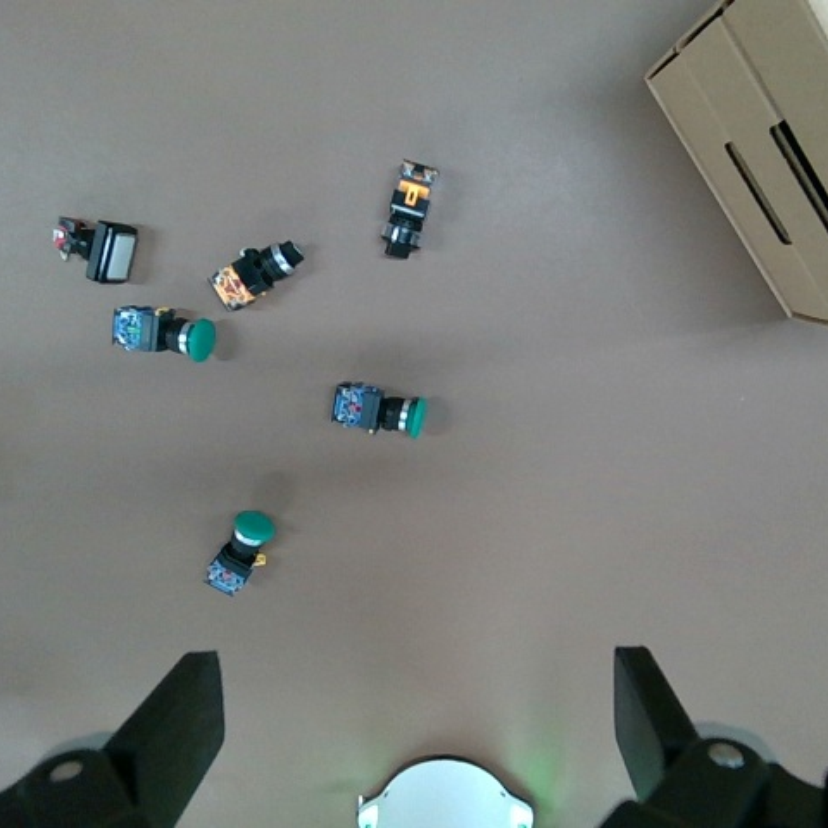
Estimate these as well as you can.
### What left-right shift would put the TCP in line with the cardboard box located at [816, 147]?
Something like 21.3 cm to the right.

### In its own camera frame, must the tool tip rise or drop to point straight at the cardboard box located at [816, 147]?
Needs to go up.

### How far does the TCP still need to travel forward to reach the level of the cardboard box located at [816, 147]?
23.0 cm ahead.

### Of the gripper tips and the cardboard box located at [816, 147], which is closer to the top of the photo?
The cardboard box located at [816, 147] is nearer the top of the photo than the gripper tips.

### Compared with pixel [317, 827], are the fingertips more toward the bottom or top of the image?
The fingertips are nearer the top of the image than pixel [317, 827].

